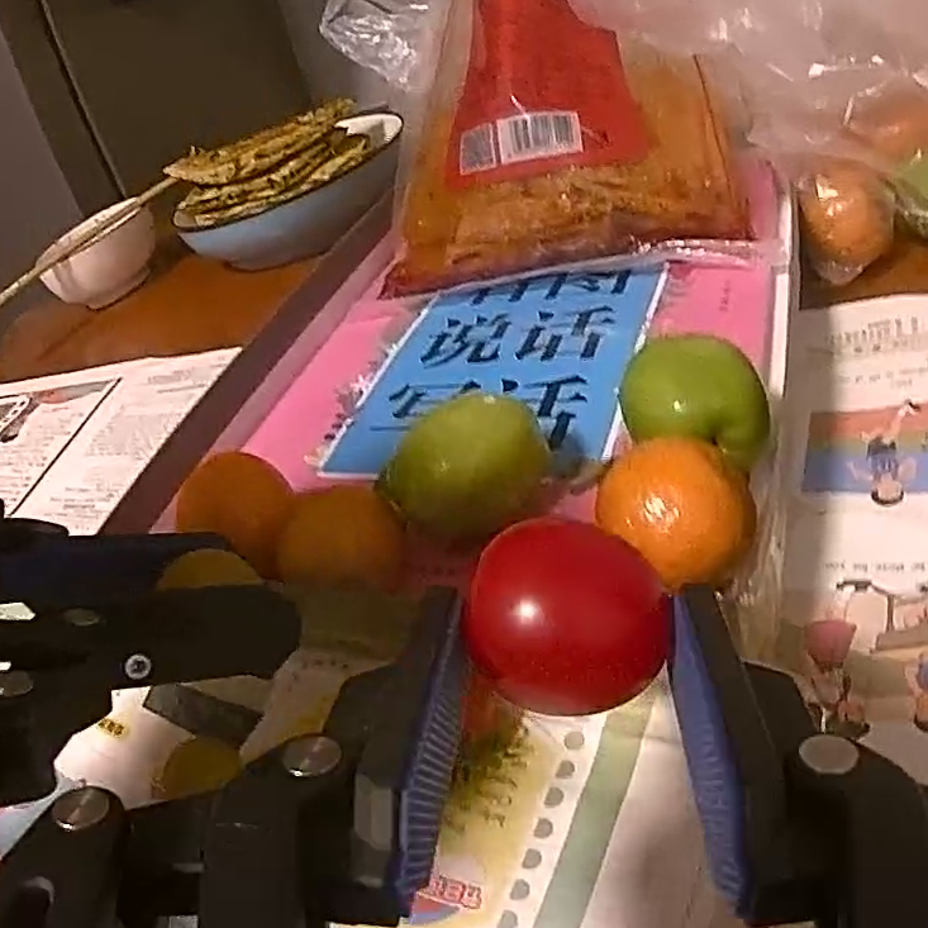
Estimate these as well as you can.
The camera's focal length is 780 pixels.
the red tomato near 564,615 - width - 3.1 centimeters.
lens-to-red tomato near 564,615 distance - 10.6 centimeters.
